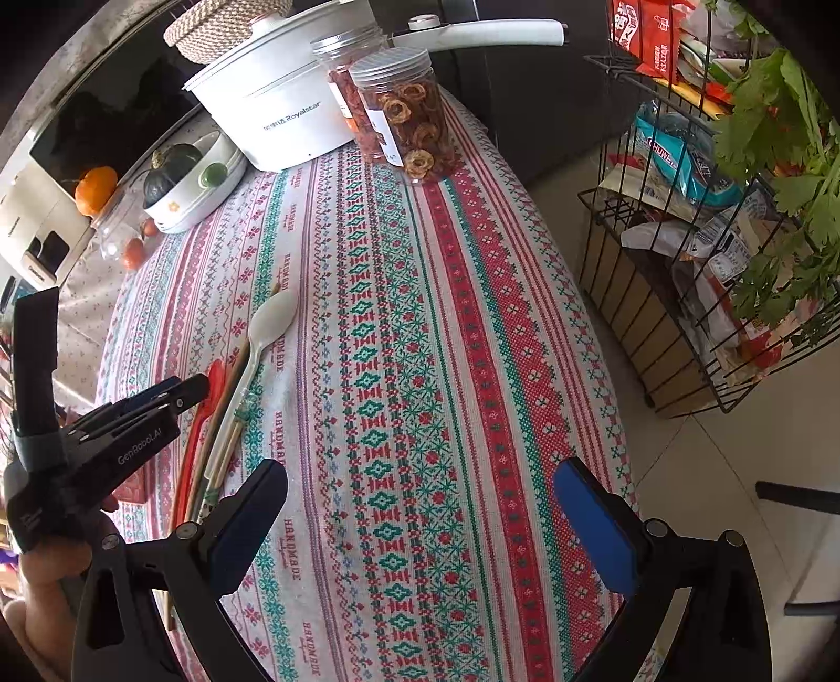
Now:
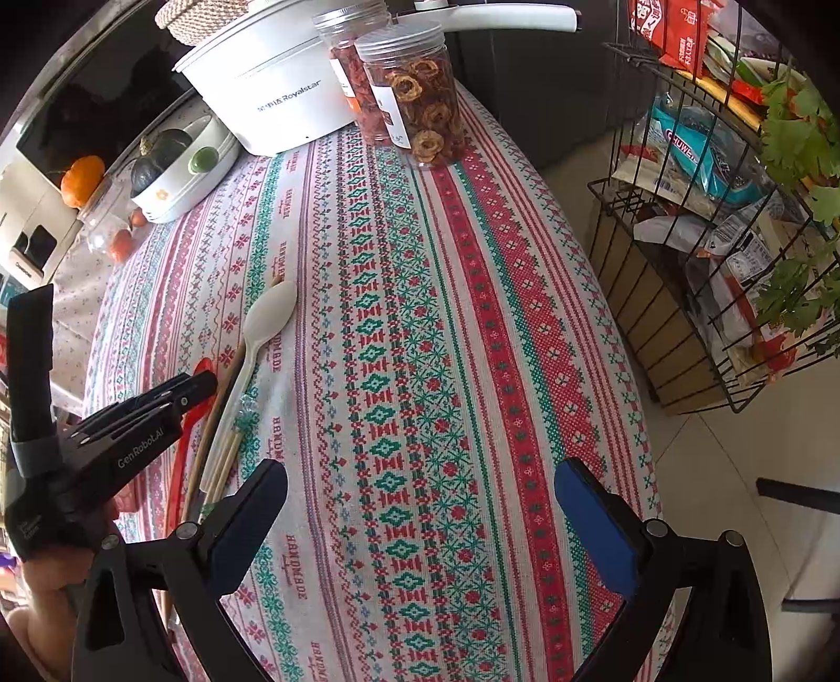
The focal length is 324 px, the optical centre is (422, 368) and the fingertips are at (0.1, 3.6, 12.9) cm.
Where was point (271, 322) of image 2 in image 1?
[274, 326]
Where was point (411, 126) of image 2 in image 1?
[402, 145]
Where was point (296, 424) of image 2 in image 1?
[296, 418]
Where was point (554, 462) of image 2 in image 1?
[526, 451]
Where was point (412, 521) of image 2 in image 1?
[397, 505]
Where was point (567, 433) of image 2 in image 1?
[539, 424]
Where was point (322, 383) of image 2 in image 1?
[320, 381]
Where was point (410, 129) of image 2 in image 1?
[402, 148]
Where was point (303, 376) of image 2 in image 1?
[303, 375]
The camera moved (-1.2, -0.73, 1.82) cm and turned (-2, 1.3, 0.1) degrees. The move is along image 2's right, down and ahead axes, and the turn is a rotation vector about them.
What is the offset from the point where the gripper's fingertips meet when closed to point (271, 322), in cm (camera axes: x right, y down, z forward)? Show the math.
Same point in image 1: (274, 326)
Lens distortion: small
Corrected for the turn = (274, 326) rotated by (2, -1.3, -0.1) degrees = (264, 314)
Shift in y = 314 − 322 = -8 px, too small to triangulate
Estimated depth ≈ 19.7 cm
Right of the camera ≈ -10.0 cm
Down from the camera ≈ -3.1 cm
From the fingertips = (right, down, depth) − fingertips = (-10.0, -3.1, 19.7) − (0.1, 3.6, 12.9) = (-10.1, -6.7, 6.8) cm
Between the fingers? no
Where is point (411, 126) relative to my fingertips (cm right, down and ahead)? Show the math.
Same point in image 1: (402, 145)
Lens distortion: too large to triangulate
Estimated depth ≈ 17.9 cm
Right of the camera ≈ -0.8 cm
Down from the camera ≈ -16.9 cm
From the fingertips = (right, down, depth) − fingertips = (-0.8, -16.9, 17.9) − (0.1, 3.6, 12.9) = (-0.9, -20.5, 5.0) cm
Between the fingers? no
